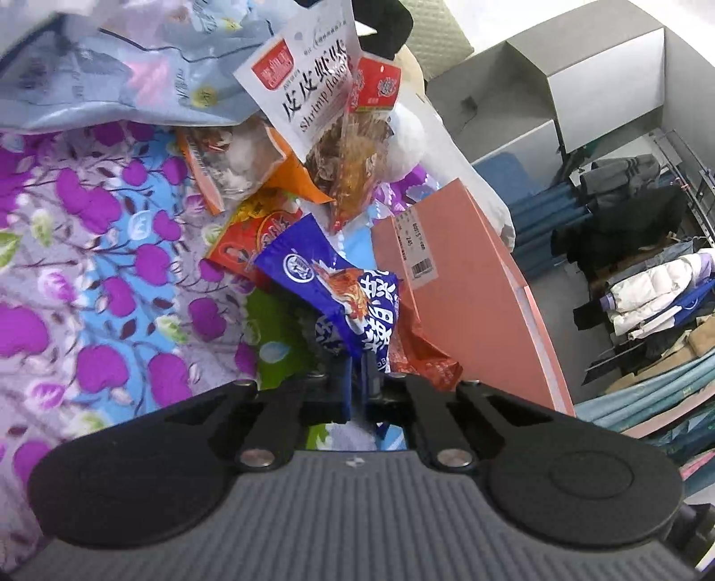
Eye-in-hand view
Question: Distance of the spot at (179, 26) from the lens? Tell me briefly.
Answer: Close to 0.150 meters.

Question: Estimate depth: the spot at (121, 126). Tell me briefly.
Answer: 0.144 meters or so.

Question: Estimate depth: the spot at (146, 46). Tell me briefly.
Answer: Looks like 0.137 meters.

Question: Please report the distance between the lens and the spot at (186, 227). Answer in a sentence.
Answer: The camera is 0.173 meters from the spot at (186, 227).

